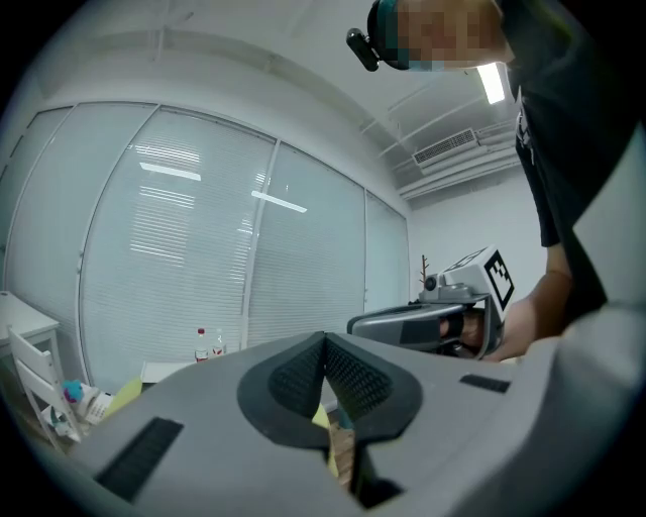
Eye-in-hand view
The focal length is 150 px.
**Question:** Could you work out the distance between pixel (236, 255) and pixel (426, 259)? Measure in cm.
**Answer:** 257.2 cm.

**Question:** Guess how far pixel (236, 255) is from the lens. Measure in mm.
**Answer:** 891 mm.

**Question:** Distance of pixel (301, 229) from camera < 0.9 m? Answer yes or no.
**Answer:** No.

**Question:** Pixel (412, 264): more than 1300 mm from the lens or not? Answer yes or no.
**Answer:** Yes.

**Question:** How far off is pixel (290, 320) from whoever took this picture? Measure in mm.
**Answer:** 1043 mm.

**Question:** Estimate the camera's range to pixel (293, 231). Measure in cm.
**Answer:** 115.9 cm.

